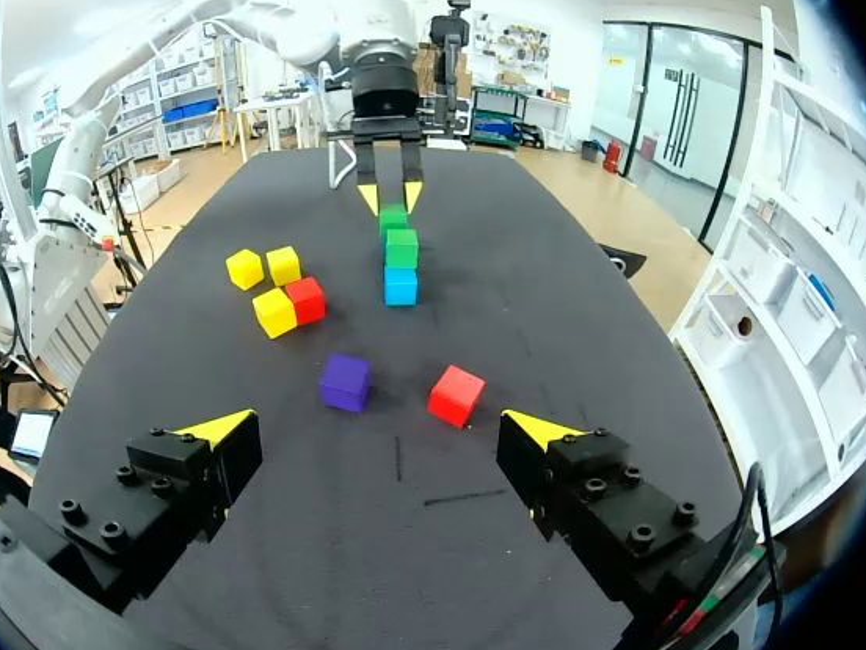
From the camera's point of view, does the red cube seen at (455, 396) need to move closer or farther to get to the small yellow cube seen at (243, 264)? farther
Seen from the wrist camera, is moving the small yellow cube seen at (243, 264) toward the red cube seen at (455, 396) a move to the right or to the left? right
Would the red cube seen at (455, 396) be narrow enough for fingers opened to 1.3 cm? (yes/no) no
On the screen, to get to the small yellow cube seen at (243, 264), which vertical direction does the purple cube seen at (344, 385) need to take? up
Would you say the purple cube seen at (344, 385) is closer to the viewer than the small yellow cube seen at (243, 264), or farther from the viewer? closer
With the small yellow cube seen at (243, 264) as the fixed target, is the red cube seen at (455, 396) moved down or up in the image? up
